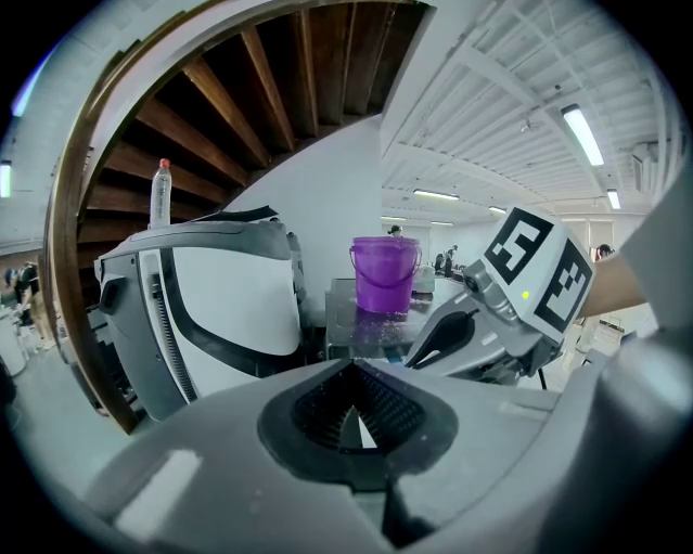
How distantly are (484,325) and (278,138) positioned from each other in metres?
1.639

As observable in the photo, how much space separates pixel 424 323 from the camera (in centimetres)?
29.1

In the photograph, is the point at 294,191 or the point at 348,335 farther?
the point at 294,191

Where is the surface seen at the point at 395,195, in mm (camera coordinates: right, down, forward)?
(1166, -1958, 3618)

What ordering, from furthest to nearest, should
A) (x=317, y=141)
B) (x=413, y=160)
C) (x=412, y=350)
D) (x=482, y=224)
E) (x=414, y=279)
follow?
(x=482, y=224)
(x=413, y=160)
(x=317, y=141)
(x=414, y=279)
(x=412, y=350)

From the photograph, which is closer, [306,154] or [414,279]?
[414,279]

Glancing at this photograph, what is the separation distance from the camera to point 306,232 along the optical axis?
1518 millimetres

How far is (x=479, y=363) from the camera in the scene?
0.097 m

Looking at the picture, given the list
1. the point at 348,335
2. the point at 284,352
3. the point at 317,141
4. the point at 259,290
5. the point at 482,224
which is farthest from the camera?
the point at 482,224

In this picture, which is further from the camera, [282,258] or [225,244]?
[282,258]

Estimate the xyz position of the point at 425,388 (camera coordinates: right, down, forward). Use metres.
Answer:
(0.034, 0.048, 0.058)

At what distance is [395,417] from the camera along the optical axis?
0.203 feet

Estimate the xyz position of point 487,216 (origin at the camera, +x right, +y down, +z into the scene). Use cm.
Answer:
(416.4, -181.3, 380.4)

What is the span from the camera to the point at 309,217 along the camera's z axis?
1489 mm

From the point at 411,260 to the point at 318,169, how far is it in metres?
1.503

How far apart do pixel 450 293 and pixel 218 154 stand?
160.0cm

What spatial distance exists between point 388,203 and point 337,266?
3034mm

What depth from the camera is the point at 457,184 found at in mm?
2890

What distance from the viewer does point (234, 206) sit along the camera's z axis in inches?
52.95

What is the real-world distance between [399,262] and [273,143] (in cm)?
154.0

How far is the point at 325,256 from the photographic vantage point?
5.256ft

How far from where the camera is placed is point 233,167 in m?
1.046

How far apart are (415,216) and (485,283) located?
15.338 feet
